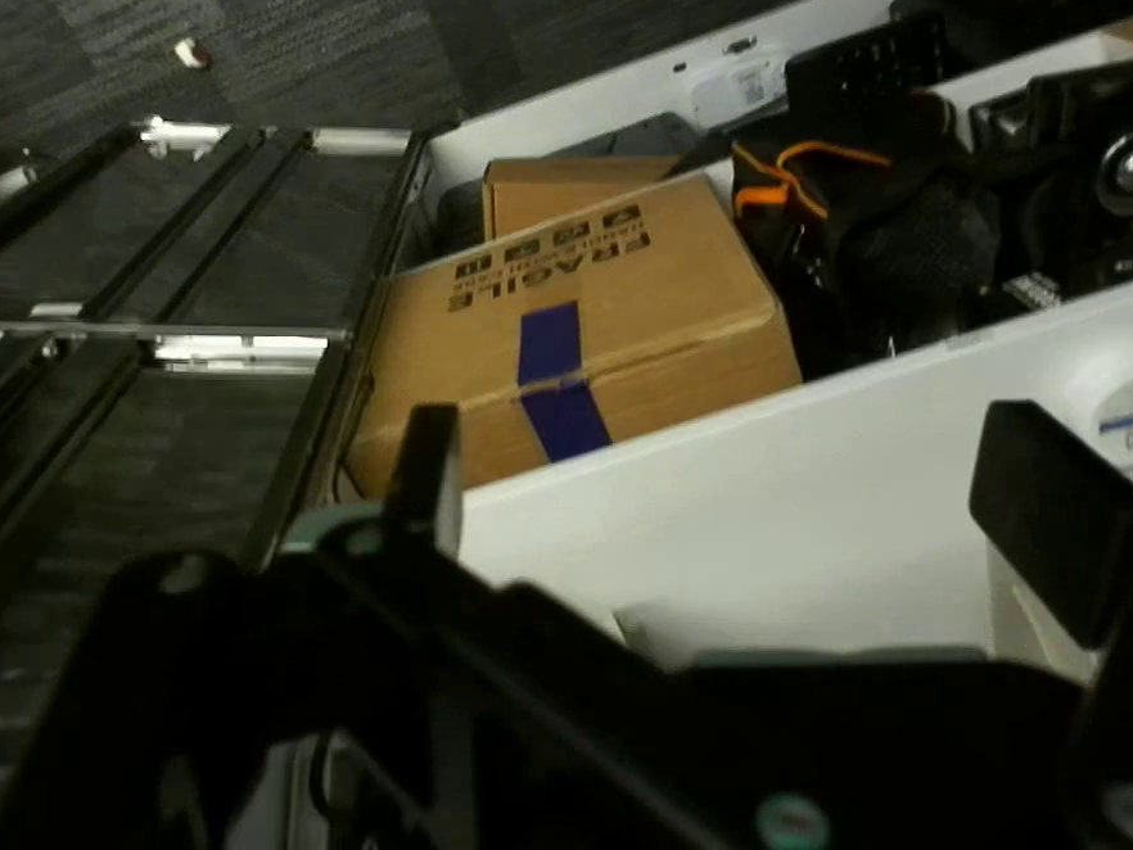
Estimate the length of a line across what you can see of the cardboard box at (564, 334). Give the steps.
Actual size ~ 31.6 cm
Edge pixels: (366, 397), (762, 272)
Size in the image = sqrt((762 - 366)**2 + (397 - 272)**2) = 415 px
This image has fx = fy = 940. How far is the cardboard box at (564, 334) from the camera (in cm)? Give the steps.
Depth = focal length * actual size / size in the image = 940 * 31.6 / 415 = 71.6 cm
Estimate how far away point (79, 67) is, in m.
1.45
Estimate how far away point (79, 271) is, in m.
0.89
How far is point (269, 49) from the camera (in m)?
1.44
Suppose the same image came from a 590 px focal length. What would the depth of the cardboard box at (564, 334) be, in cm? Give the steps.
Depth = focal length * actual size / size in the image = 590 * 31.6 / 415 = 44.9 cm
